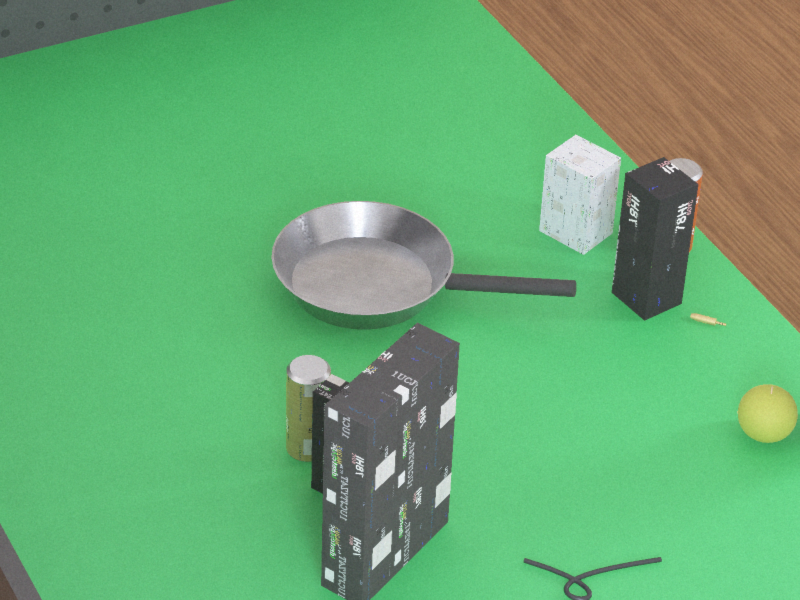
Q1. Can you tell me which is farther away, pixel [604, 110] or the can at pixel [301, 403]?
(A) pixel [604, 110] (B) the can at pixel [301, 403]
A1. (A) pixel [604, 110]

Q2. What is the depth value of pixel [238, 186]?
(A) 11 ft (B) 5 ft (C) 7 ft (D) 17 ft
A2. (A) 11 ft

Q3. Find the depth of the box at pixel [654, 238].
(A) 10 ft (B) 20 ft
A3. (A) 10 ft

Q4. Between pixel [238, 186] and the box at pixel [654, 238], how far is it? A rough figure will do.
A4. 2 ft

